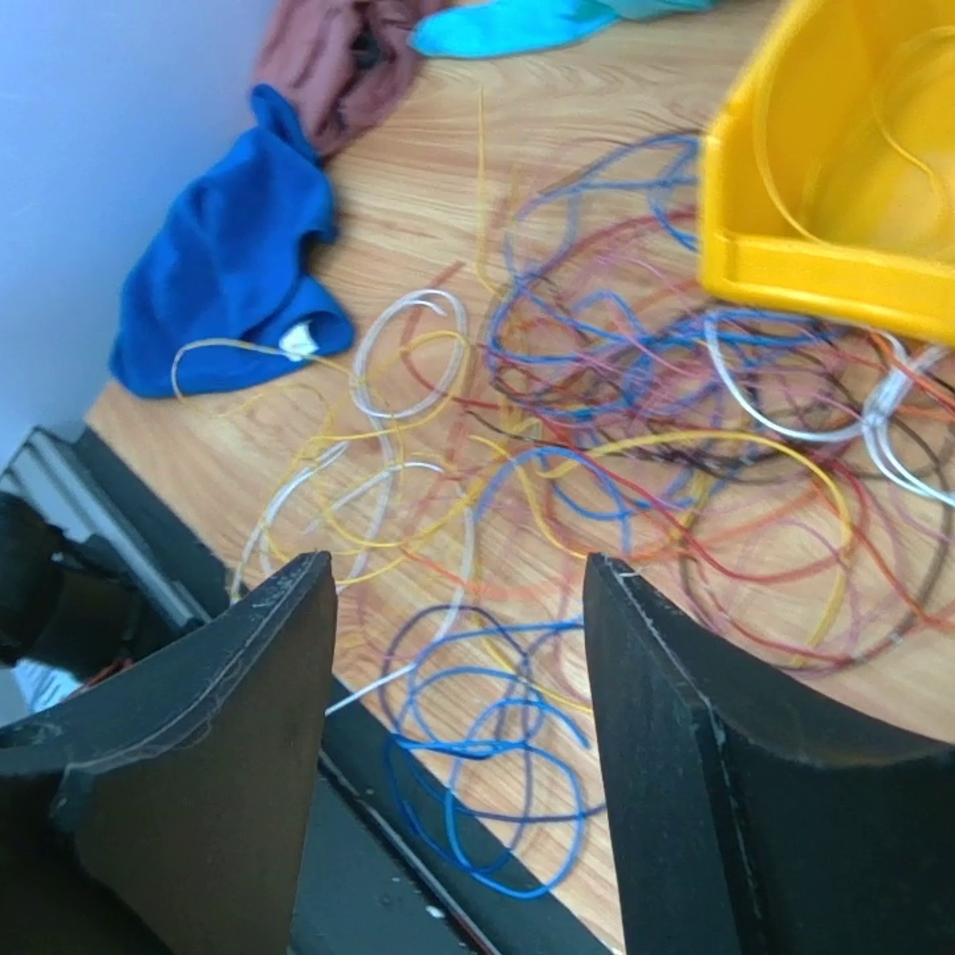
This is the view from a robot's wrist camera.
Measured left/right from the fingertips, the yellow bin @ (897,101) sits 21 centimeters to the right.
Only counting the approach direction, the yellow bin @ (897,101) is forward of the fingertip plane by 31 centimeters.
